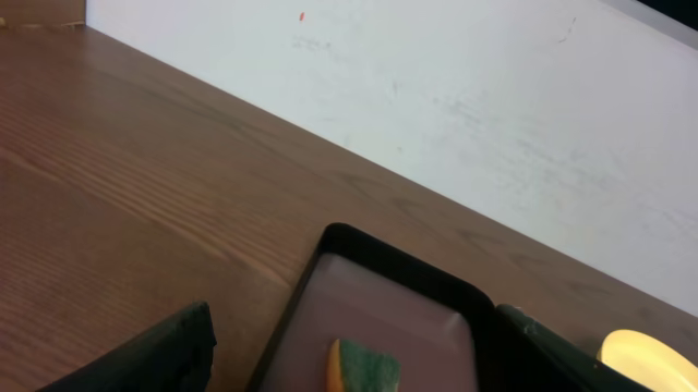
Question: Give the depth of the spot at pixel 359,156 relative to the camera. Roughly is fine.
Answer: 24 in

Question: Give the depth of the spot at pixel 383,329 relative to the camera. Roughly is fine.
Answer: 13 in

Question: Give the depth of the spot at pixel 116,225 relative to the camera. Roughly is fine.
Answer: 12 in

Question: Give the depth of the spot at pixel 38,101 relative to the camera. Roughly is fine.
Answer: 15 in

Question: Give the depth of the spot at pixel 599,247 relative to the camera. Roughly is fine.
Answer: 25 in

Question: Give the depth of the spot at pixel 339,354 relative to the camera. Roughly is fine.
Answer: 10 in

